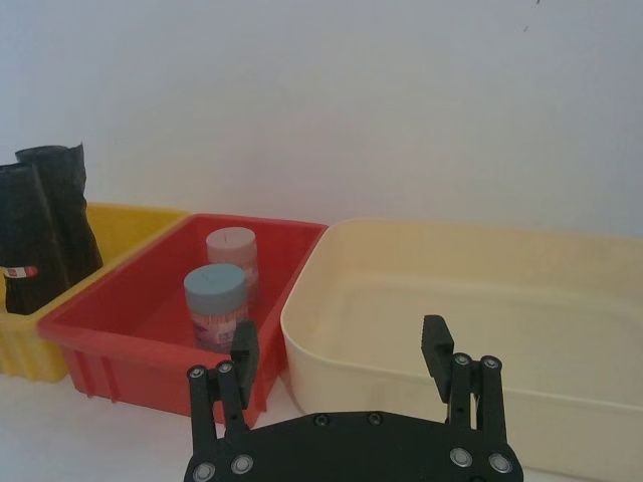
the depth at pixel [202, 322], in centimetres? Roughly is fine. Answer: roughly 35 cm
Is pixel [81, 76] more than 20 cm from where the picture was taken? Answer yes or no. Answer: yes
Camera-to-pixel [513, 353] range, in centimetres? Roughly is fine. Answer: roughly 37 cm
